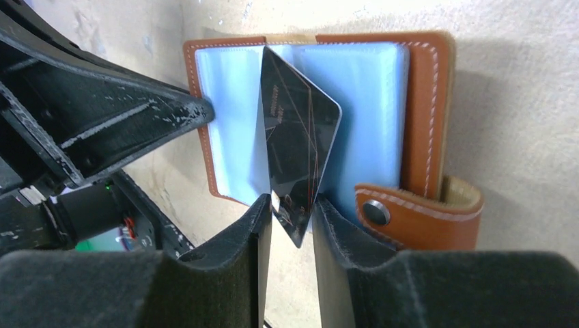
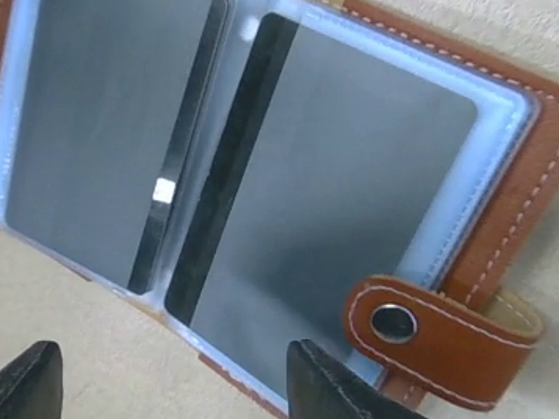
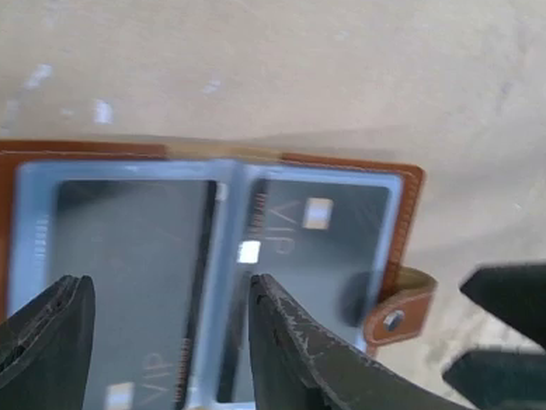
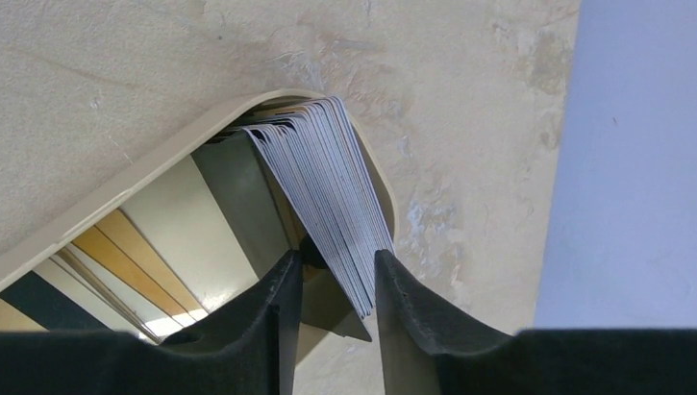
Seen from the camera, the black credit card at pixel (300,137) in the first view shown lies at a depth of twelve centimetres.
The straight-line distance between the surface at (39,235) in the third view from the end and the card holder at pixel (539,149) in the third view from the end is fourteen centimetres.
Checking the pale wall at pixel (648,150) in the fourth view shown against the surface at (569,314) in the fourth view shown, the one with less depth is the pale wall at pixel (648,150) in the fourth view shown.
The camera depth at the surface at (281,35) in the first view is fourteen centimetres.
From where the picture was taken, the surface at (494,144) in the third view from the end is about fifteen centimetres away.
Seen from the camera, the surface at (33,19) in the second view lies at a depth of eighteen centimetres.
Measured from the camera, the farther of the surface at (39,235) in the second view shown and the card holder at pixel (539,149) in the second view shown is the surface at (39,235) in the second view shown.
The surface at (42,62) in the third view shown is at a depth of sixteen centimetres.
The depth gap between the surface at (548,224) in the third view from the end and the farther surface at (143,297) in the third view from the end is three centimetres.
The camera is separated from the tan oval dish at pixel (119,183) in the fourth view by sixteen centimetres.
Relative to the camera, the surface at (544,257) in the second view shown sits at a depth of sixteen centimetres.
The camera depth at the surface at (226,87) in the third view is nineteen centimetres.
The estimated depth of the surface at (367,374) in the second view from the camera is sixteen centimetres.
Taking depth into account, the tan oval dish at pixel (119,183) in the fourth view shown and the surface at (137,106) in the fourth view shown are three centimetres apart.
